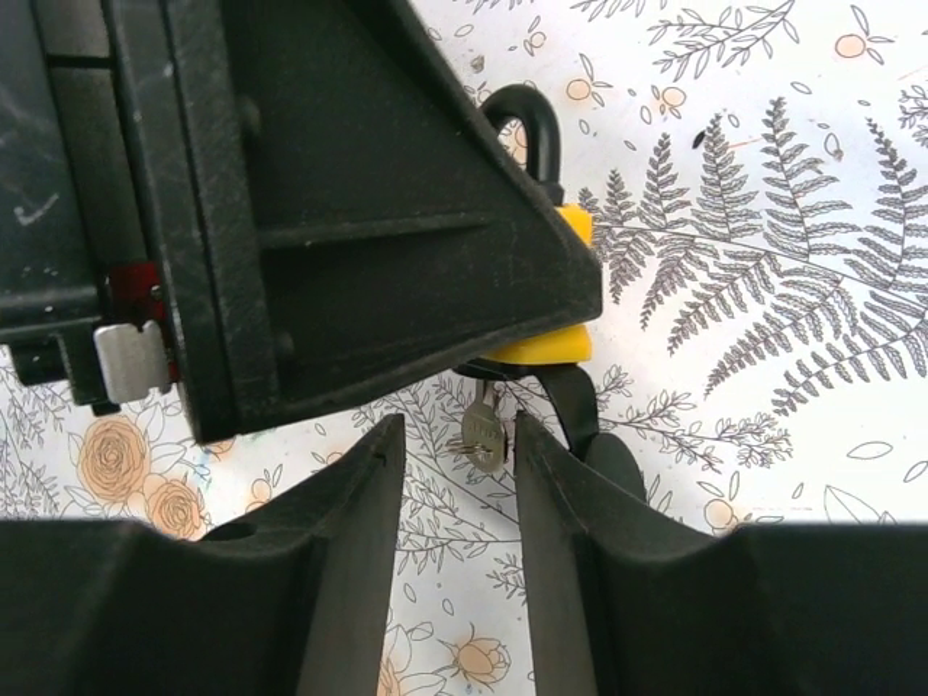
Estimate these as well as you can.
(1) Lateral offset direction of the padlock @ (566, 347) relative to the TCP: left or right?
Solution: I'd say right.
